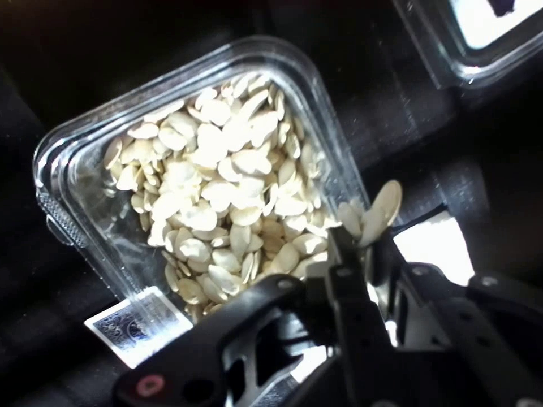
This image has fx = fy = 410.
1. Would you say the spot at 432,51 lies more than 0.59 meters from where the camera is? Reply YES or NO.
NO
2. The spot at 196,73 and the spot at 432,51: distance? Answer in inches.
approx. 5.5 inches
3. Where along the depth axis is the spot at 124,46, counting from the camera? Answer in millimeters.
approx. 235 millimeters
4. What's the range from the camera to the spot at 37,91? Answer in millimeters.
approx. 244 millimeters
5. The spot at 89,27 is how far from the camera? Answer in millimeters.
approx. 230 millimeters
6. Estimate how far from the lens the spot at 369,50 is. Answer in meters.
approx. 0.245 meters
